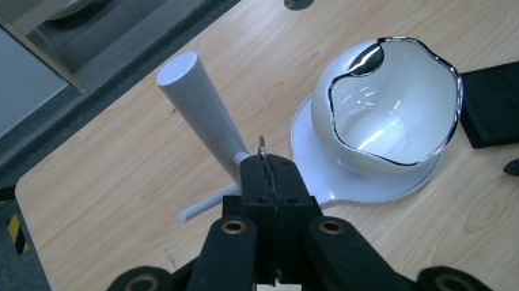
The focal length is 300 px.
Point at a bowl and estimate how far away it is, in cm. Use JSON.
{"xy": [387, 94], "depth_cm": 33.0}
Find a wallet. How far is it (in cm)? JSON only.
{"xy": [492, 113], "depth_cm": 31.5}
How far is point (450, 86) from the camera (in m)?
0.274
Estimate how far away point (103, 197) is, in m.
0.415
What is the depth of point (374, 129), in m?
0.342
